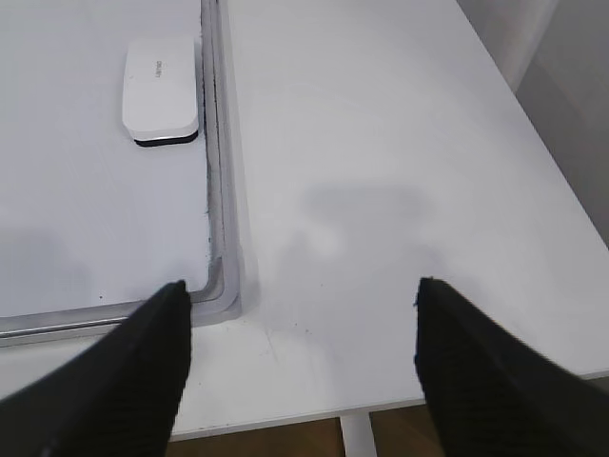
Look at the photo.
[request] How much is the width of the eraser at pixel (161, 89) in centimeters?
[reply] 6.4 centimetres
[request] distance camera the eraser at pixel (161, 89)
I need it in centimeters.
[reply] 40.2 centimetres
